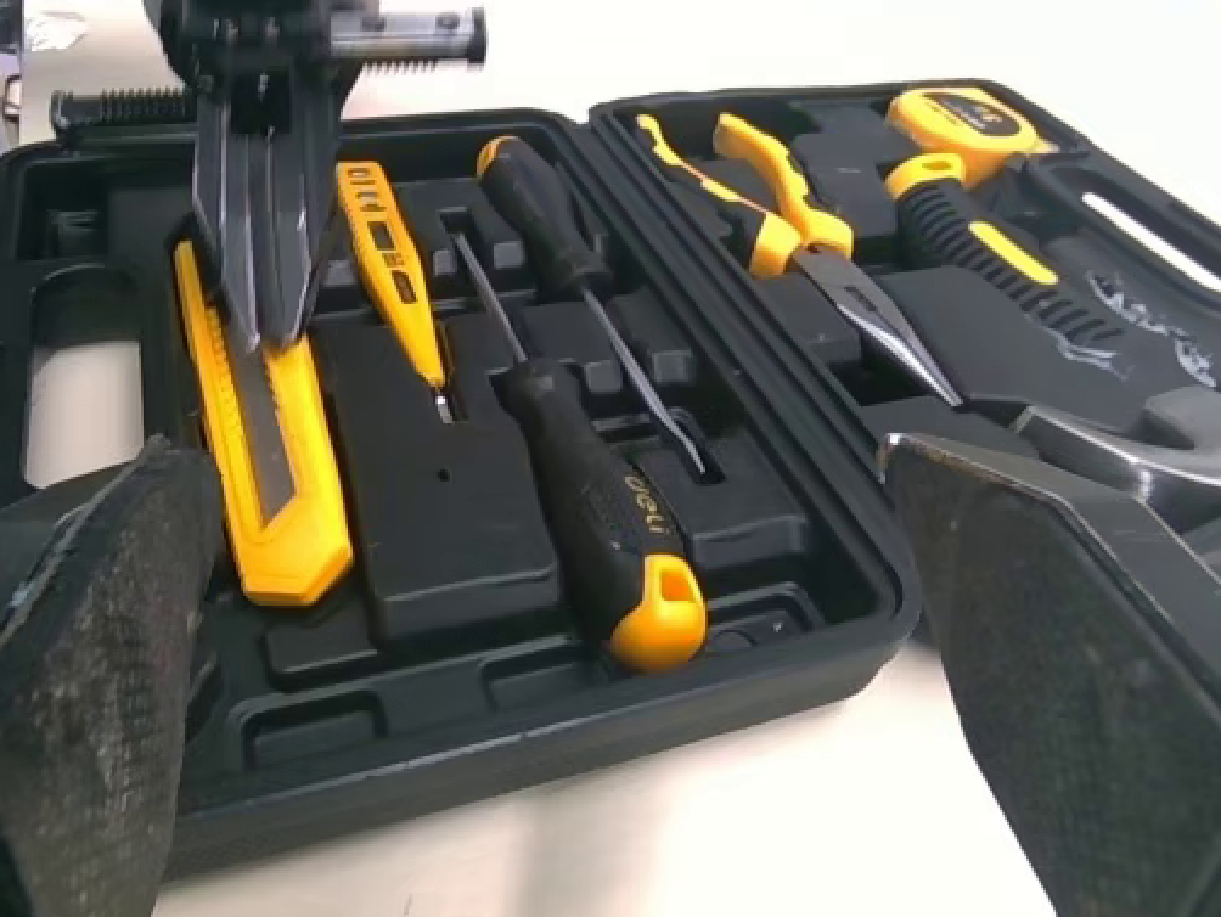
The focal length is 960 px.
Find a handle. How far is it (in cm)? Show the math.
Pixel: (631, 580)
Endpoints: (555, 530), (655, 492)
Span in pixels = sqrt((655 - 555)^2 + (530 - 492)^2) = 107 px
Real span ≈ 2.3 cm
Distance from the camera = focal length * real span / span in pixels = 960 * 2.3 / 107 = 20.6 cm
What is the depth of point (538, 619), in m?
0.197
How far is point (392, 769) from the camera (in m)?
0.156
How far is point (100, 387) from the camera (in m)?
0.247
